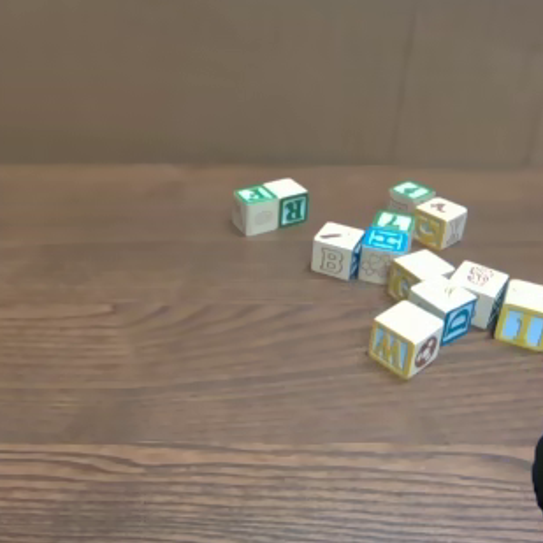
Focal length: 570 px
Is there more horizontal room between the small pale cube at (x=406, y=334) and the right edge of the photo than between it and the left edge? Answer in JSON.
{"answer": "no"}
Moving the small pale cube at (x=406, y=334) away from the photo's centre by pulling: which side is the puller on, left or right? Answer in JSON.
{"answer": "right"}
